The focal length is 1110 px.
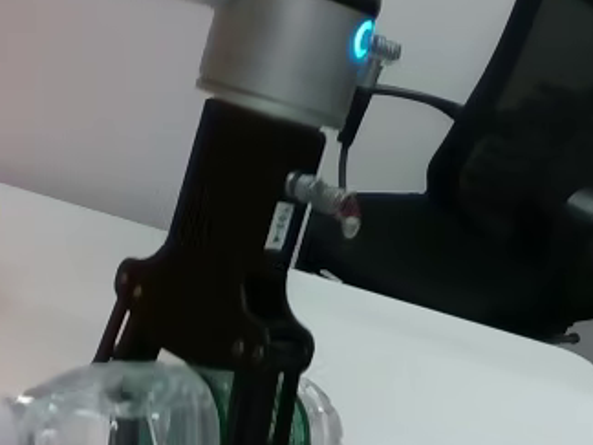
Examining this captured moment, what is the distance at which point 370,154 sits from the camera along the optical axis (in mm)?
2467

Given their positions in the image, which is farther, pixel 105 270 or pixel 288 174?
pixel 105 270

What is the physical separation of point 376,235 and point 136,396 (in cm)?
159.9

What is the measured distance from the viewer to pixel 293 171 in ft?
1.295

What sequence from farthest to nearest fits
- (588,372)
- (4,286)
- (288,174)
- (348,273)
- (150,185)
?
(348,273) → (150,185) → (588,372) → (4,286) → (288,174)

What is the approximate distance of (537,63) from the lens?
2.243m

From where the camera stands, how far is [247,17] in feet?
1.248

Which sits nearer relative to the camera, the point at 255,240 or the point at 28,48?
the point at 255,240

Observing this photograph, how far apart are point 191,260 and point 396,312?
387 mm

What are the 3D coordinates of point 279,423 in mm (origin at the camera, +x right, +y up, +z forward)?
(-6, -75, 410)

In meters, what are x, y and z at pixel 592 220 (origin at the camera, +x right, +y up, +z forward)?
(0.456, 0.003, 1.718)

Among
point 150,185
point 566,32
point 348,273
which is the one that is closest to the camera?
point 150,185

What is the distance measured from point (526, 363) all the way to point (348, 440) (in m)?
0.221

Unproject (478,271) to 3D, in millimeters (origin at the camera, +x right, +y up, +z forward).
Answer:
(318, -86, 1937)

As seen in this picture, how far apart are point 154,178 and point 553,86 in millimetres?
1521

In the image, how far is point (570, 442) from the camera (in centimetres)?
63.8

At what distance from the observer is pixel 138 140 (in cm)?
83.3

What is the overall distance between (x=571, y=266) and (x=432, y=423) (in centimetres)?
121.9

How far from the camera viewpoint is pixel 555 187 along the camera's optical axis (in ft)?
7.140

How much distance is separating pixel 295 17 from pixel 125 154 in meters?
0.477

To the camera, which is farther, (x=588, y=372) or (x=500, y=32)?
(x=500, y=32)

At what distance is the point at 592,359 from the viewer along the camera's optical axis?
9.230 feet

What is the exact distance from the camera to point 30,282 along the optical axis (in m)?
0.654
